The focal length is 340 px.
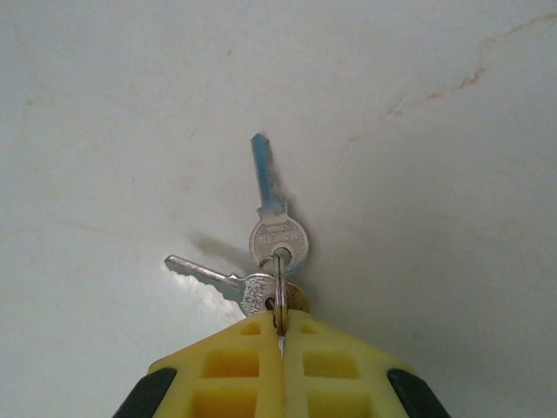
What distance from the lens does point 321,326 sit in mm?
82

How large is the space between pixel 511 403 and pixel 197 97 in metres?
0.12

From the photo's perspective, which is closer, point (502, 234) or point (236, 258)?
point (502, 234)

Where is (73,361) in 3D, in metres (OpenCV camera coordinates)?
(-0.078, 0.059, 0.130)

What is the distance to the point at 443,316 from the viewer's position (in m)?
0.09

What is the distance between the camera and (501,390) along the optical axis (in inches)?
3.41

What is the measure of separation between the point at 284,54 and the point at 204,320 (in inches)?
3.34

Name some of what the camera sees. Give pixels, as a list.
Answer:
- ring (281, 296)

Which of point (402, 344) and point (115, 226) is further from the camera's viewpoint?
point (115, 226)

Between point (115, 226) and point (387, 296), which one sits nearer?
point (387, 296)

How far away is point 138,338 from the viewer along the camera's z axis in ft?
0.39

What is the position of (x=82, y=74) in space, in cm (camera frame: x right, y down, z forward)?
(-6.7, -4.6, 11.6)

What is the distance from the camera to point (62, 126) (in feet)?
0.40

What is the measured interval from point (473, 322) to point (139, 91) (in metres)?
0.12

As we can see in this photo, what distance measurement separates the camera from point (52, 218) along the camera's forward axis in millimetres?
126

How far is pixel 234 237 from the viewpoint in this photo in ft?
0.34

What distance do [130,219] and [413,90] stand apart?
0.313 feet

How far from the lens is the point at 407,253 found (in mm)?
90
